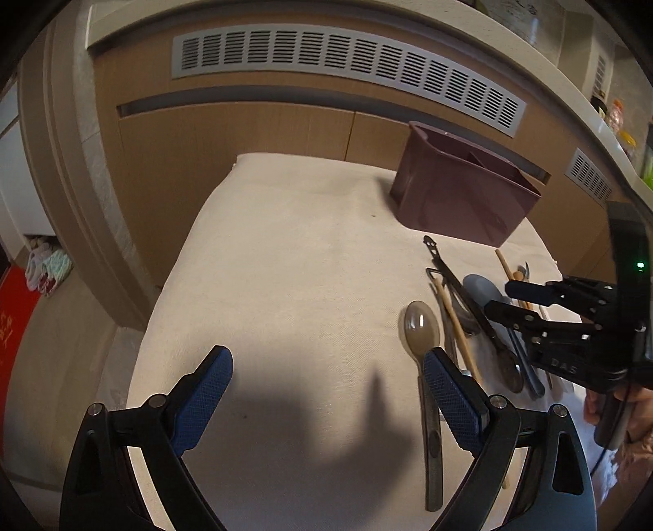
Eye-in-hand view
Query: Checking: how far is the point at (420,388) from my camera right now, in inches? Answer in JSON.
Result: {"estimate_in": 6.4}
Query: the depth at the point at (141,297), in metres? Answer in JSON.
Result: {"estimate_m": 0.580}
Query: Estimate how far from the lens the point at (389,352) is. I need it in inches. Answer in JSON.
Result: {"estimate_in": 7.1}
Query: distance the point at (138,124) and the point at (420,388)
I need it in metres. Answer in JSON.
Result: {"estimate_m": 0.571}
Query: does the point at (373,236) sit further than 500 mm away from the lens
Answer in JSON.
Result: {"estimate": false}
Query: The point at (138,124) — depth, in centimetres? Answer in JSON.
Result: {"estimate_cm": 30.3}
